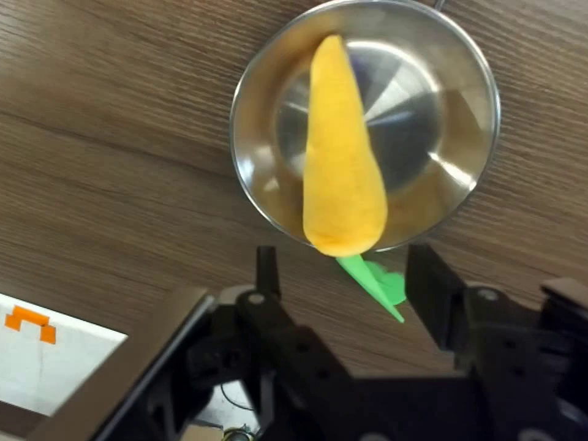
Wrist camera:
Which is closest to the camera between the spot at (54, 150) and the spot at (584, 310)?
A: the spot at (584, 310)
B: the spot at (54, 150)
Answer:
A
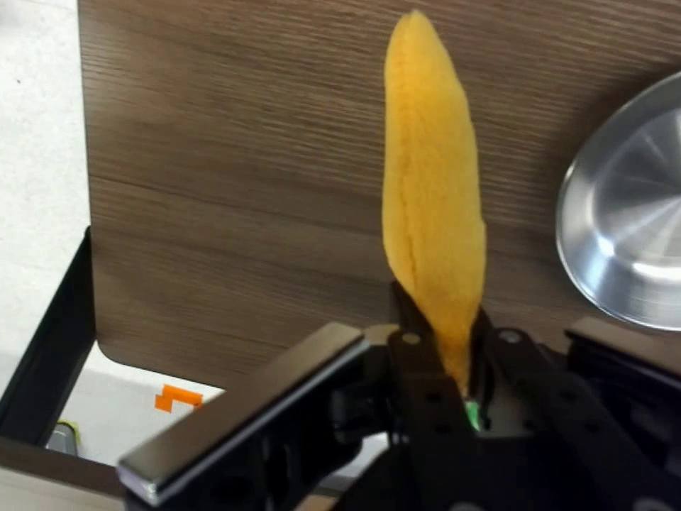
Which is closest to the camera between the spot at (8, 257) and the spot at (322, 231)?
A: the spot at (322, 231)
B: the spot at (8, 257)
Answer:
A
